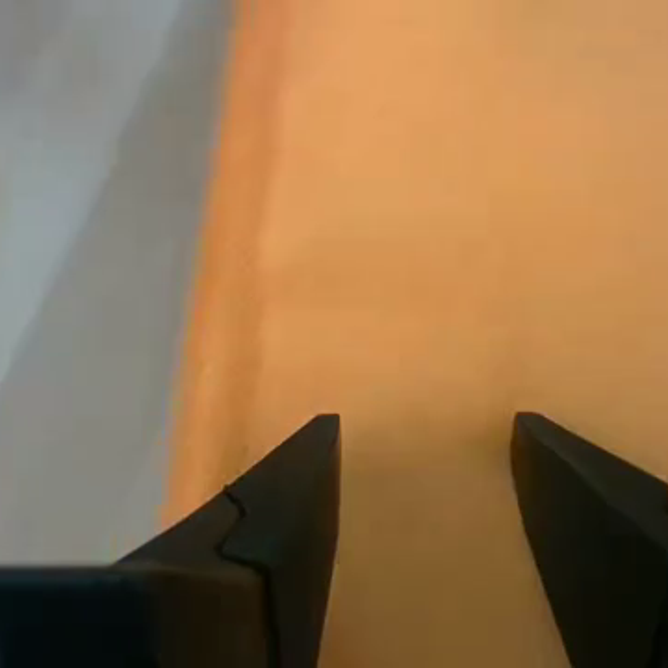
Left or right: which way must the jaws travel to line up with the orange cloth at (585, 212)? right
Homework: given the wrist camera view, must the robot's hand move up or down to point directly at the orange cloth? up
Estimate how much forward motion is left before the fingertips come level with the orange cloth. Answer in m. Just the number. 0.033
